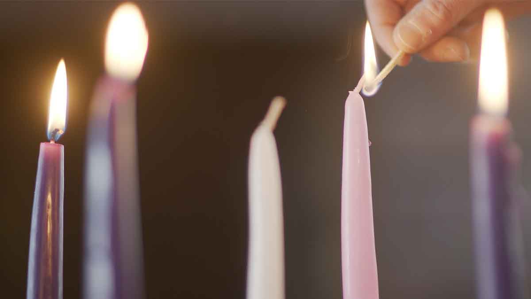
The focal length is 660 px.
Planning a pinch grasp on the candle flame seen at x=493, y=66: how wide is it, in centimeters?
I'd say 1.4 centimeters.
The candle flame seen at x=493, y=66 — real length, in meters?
Best guess, 0.056 meters.
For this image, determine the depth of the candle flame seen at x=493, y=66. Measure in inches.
The candle flame seen at x=493, y=66 sits about 13.7 inches away.
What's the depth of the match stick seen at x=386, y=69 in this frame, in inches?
That's 13.0 inches.
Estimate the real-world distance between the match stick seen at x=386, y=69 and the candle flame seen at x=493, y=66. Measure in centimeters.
It comes to 6.2 centimeters.
